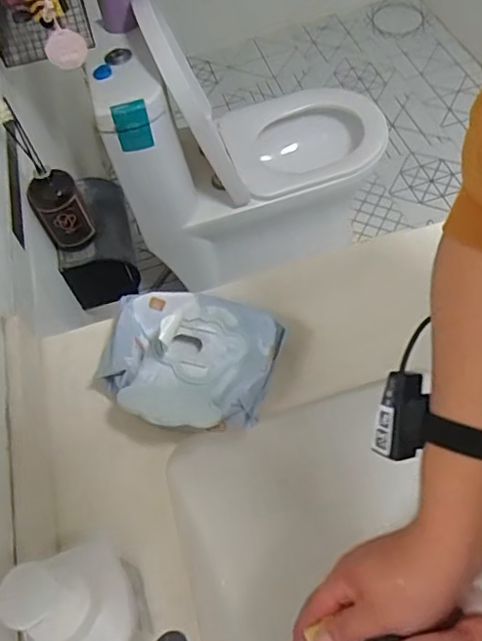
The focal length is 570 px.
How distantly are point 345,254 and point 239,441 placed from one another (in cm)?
25.4

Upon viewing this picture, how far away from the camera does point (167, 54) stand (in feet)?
4.32

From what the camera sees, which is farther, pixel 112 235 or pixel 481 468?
pixel 112 235

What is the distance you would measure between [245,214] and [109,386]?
935mm

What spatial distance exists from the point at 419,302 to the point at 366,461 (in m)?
0.18

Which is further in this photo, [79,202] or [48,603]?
[79,202]

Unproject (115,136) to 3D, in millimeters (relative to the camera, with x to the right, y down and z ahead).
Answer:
(-258, -380, 1154)

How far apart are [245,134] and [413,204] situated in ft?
2.20

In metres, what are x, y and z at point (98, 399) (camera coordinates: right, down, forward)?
(-0.155, 0.085, 0.624)

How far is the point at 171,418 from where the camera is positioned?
545mm

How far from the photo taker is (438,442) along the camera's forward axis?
428mm

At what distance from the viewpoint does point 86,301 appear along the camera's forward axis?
104.6 centimetres

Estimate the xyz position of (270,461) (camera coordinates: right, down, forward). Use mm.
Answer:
(31, 150, 617)

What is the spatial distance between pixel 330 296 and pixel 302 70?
2144 mm

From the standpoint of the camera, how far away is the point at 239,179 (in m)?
1.46

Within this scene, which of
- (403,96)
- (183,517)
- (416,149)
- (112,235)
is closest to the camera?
(183,517)

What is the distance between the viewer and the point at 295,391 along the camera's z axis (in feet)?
1.96

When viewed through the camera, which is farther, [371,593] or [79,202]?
[79,202]

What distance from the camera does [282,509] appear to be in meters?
0.62

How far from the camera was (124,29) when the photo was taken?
1.31 meters

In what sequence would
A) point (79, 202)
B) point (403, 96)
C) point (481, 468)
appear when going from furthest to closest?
point (403, 96) → point (79, 202) → point (481, 468)

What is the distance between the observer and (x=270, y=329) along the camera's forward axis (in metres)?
0.59

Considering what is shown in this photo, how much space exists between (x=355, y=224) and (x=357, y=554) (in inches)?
62.45
